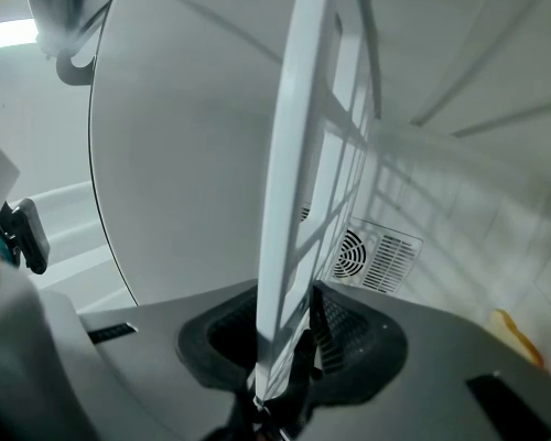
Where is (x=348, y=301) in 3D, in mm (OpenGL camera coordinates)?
(35, -41, -74)

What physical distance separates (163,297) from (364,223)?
0.259 metres

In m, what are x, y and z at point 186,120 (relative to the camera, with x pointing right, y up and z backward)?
(-0.084, 0.089, -0.130)

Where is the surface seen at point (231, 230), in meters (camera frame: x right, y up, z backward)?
(-0.063, -0.015, -0.239)

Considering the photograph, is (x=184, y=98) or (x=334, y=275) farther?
(x=334, y=275)

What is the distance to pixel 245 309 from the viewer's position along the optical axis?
2.99 inches

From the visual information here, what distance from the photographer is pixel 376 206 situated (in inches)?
6.73

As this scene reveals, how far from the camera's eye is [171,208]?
0.508 ft

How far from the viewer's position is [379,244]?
18.4 centimetres

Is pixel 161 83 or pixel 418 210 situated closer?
pixel 161 83

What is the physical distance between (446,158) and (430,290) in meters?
0.176

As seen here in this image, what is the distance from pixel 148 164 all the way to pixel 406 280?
318 mm

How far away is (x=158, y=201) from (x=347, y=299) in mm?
169

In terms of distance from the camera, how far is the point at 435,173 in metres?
0.123

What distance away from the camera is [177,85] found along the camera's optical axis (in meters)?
0.101

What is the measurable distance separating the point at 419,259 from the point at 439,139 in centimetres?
14.5

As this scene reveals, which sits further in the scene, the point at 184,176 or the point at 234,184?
the point at 234,184

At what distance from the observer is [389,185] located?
0.155 m

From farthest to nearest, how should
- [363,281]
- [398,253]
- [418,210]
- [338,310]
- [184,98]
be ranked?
[363,281] > [398,253] > [418,210] > [184,98] > [338,310]

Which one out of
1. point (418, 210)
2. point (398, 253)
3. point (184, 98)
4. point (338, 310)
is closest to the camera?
point (338, 310)

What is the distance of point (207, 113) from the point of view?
14.1 centimetres

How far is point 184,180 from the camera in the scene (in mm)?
155

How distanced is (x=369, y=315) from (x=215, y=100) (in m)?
0.203
